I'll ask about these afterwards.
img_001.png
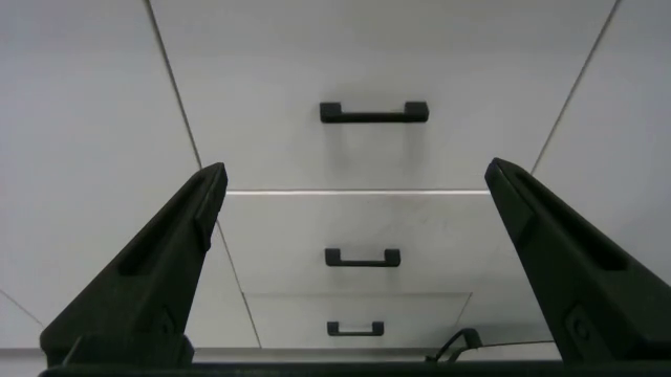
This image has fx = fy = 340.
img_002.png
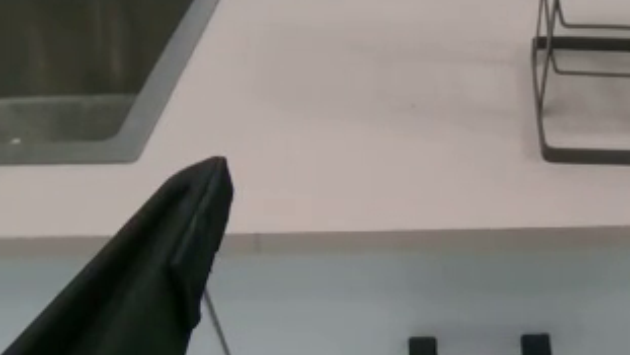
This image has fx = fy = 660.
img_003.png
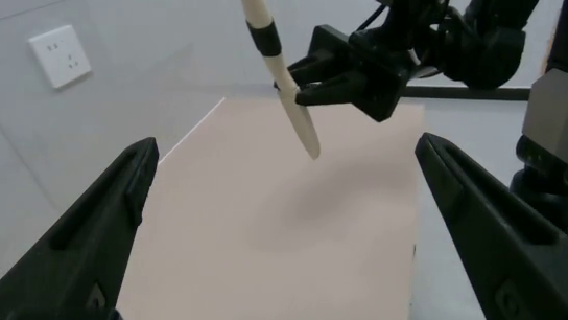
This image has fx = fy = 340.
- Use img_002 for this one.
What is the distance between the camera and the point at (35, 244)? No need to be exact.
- ~38 cm
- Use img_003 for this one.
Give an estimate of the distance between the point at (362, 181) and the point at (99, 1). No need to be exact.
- ~62 cm
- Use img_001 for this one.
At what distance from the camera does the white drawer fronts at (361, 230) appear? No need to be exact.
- ~40 cm
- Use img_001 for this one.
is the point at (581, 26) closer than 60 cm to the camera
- yes
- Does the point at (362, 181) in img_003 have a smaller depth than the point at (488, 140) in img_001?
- no
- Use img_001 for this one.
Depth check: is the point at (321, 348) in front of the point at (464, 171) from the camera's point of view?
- no
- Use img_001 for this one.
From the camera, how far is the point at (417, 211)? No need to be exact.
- ~38 cm
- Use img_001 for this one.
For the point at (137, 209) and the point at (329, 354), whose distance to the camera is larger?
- the point at (329, 354)
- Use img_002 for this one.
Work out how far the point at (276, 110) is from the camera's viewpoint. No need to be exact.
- ~45 cm
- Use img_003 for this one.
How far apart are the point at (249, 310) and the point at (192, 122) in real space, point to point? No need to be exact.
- ~62 cm
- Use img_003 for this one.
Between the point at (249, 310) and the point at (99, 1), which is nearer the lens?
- the point at (249, 310)
